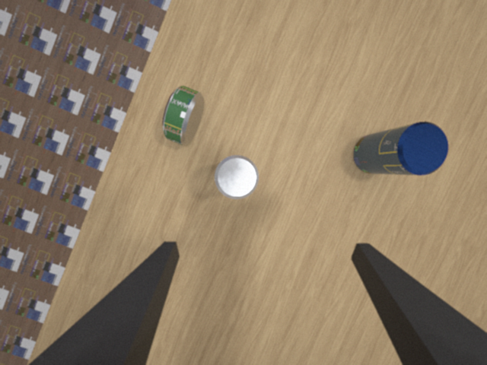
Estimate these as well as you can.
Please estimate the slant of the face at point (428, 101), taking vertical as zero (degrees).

~90°.

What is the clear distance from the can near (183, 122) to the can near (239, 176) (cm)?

~6.5cm.

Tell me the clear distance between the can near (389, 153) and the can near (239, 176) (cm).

~19.7cm.

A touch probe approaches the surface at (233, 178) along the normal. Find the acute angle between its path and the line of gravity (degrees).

~0°.

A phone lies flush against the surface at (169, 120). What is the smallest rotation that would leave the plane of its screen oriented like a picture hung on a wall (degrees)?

~64°.

